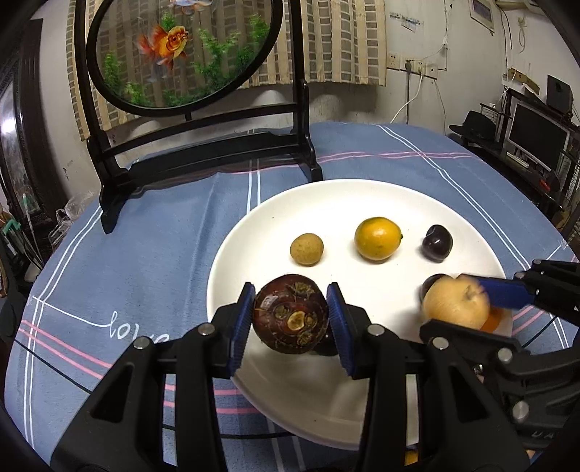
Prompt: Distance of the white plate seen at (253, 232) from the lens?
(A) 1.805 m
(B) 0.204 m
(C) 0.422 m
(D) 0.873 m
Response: B

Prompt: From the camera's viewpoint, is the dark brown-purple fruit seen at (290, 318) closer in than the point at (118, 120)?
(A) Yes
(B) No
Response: A

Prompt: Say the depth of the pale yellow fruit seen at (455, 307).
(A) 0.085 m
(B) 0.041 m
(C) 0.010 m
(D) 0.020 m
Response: A

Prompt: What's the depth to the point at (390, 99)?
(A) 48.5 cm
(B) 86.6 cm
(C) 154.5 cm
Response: B

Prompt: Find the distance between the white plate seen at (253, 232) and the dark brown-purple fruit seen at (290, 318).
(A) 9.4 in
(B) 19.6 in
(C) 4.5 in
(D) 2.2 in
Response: C

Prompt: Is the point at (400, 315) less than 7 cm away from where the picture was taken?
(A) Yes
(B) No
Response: B

